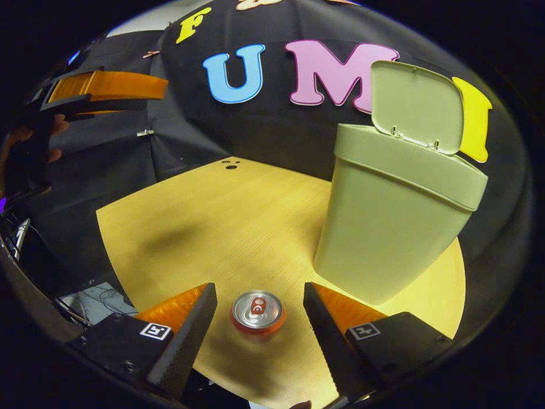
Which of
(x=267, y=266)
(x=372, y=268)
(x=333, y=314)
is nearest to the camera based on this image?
(x=333, y=314)

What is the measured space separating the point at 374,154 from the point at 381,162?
1.3 cm

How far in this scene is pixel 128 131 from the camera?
0.634 metres

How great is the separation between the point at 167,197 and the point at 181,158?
0.472 m

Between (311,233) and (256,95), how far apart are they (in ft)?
1.910

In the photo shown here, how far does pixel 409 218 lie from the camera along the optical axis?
0.170 meters

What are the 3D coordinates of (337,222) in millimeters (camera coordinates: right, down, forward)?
(92, 28, 245)

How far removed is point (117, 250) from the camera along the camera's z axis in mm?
305

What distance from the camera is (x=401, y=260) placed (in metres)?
0.192

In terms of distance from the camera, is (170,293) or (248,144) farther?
(248,144)

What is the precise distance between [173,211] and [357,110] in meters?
0.644

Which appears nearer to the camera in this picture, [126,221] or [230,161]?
[126,221]

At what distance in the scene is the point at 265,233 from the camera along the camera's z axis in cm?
41.5

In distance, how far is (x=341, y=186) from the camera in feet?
0.720

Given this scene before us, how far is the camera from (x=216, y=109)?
696mm

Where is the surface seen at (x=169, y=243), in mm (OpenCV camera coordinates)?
(-232, 99, 355)

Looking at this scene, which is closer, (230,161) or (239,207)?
(239,207)

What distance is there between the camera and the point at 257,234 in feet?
1.341

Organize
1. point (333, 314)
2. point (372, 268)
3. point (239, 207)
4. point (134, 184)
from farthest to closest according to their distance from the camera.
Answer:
point (134, 184) > point (239, 207) > point (372, 268) > point (333, 314)

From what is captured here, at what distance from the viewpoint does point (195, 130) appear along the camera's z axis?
84.9 centimetres

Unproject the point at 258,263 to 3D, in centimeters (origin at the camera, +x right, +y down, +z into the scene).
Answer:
(-2.7, 13.0, 33.3)

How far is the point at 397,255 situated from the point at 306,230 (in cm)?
25.1

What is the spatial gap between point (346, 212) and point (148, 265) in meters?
0.382
